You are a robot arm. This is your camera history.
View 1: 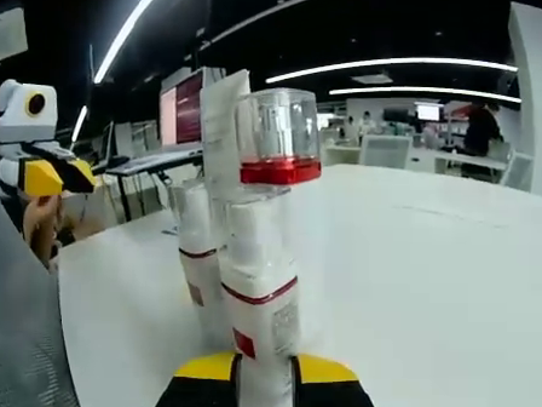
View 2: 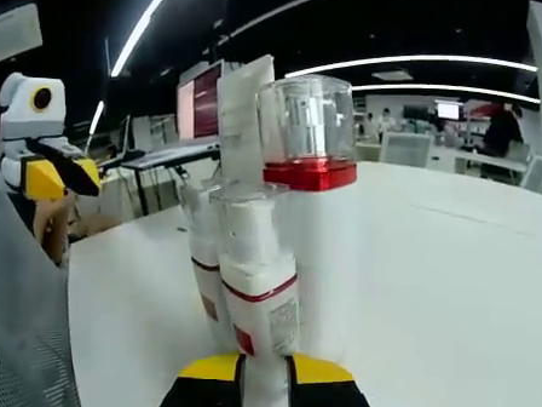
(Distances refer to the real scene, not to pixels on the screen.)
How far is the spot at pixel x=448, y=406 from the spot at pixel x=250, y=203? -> approximately 0.16 m
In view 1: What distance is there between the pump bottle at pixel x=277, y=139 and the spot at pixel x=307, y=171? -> approximately 0.02 m
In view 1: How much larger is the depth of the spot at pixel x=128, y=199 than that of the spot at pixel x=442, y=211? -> approximately 1.14 m
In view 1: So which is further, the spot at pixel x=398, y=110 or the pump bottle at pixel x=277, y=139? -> the spot at pixel x=398, y=110
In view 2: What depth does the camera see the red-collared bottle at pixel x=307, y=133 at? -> approximately 0.11 m
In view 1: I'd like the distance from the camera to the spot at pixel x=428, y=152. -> approximately 2.07 m
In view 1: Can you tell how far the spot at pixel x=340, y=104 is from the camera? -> approximately 5.13 m
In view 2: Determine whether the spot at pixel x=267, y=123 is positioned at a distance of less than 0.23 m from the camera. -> yes
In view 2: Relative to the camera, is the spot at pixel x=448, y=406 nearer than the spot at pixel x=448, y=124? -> yes
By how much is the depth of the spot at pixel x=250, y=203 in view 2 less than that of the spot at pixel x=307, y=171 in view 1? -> 0.03 m
